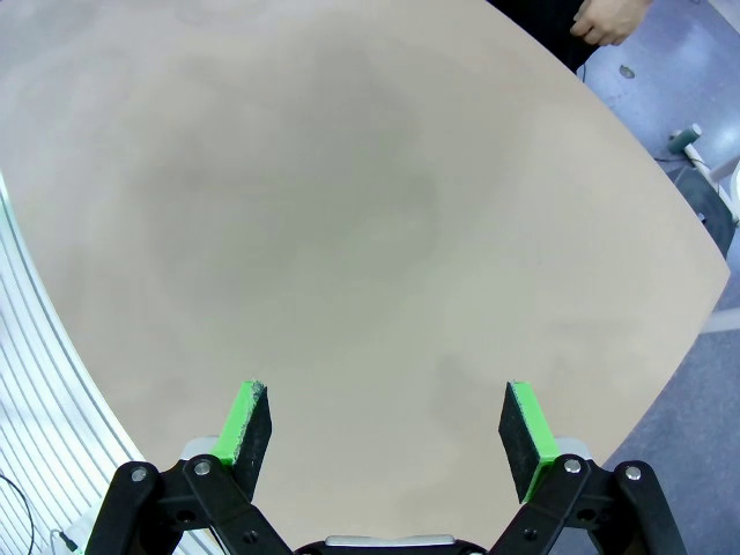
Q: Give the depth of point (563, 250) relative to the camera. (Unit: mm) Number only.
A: 362
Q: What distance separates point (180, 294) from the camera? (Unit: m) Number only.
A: 0.347
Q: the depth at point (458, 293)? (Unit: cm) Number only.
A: 35.3
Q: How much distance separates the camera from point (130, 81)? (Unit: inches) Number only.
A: 15.1
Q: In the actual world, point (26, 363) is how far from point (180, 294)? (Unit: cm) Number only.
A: 39.4
